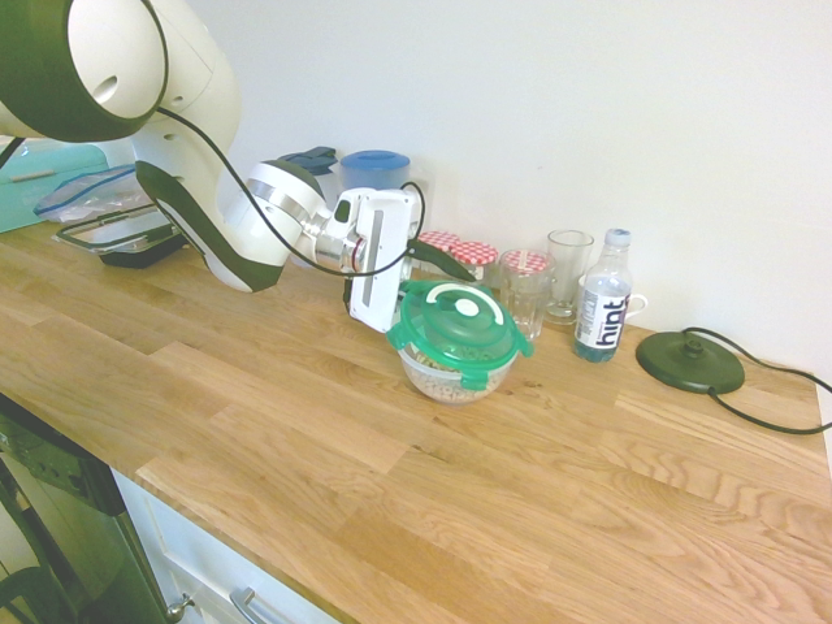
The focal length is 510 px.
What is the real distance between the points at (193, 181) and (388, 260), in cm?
27.7
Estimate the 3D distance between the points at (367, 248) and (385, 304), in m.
0.08
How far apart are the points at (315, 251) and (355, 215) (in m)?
0.08
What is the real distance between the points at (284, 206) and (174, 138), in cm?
20.0
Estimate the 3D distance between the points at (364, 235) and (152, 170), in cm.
28.5
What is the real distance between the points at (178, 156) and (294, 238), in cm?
21.5
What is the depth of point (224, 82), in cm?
45.3
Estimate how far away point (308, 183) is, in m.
0.66
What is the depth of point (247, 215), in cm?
63.3
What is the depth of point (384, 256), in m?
0.69
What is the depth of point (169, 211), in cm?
52.0
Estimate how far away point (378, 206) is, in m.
0.67
